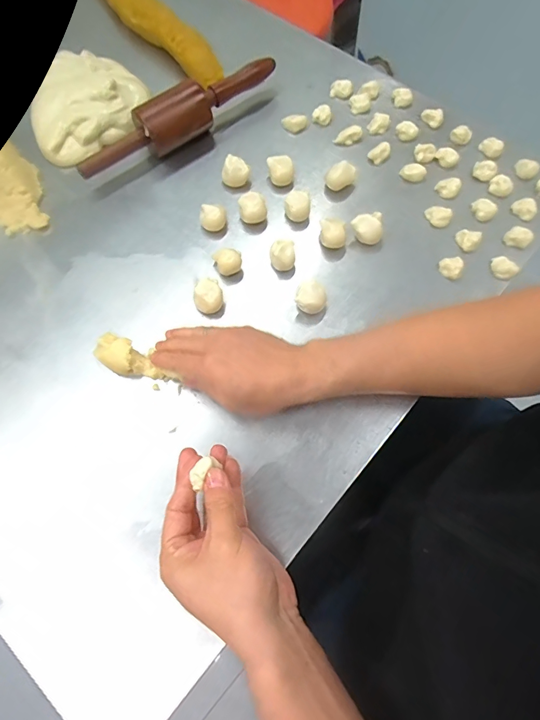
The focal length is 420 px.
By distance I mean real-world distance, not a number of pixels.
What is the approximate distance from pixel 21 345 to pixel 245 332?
0.909 feet

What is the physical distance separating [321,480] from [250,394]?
0.376ft

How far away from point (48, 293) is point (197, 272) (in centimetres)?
17.9

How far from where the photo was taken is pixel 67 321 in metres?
0.49

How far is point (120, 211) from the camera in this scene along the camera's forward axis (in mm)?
532

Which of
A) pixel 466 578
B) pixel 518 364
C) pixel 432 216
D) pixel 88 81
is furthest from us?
pixel 88 81

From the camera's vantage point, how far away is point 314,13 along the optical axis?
1145 millimetres

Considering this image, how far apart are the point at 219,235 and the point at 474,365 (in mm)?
338

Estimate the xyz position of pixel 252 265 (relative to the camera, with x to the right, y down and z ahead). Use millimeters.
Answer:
(-22, -116, 514)

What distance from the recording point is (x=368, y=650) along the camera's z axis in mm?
349

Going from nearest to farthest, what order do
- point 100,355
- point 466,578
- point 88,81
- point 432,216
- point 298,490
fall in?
1. point 466,578
2. point 298,490
3. point 100,355
4. point 432,216
5. point 88,81

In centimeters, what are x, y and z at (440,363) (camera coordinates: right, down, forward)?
(14.1, 0.3, 34.5)

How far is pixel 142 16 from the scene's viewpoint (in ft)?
2.03

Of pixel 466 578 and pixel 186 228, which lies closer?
pixel 466 578

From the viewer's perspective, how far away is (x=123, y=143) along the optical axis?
521mm

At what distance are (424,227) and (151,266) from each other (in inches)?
13.43

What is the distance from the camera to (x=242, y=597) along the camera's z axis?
0.926ft

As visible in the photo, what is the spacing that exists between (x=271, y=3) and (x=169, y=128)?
1.00 m

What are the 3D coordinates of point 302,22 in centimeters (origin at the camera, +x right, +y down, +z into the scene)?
(9.2, -95.8, 118.0)

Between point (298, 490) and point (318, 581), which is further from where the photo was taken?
point (318, 581)

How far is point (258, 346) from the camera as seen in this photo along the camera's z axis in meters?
0.39

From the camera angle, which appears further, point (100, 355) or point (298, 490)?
point (100, 355)

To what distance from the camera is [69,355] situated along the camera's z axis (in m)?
0.48
